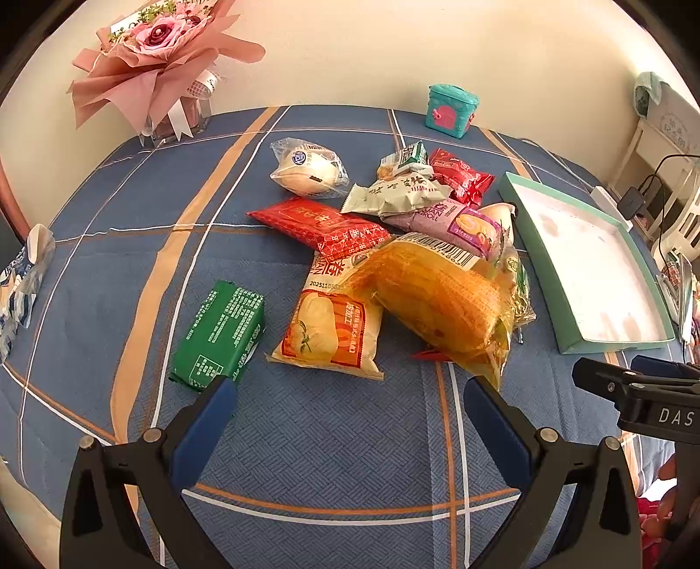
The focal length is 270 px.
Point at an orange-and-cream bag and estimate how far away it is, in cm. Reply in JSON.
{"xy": [331, 331], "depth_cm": 14.8}
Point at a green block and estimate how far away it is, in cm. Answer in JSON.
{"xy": [222, 338], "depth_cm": 14.5}
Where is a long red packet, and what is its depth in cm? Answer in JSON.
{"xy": [339, 236], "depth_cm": 17.3}
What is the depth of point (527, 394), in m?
0.155
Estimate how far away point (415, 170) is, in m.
0.222
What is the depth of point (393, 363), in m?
0.167
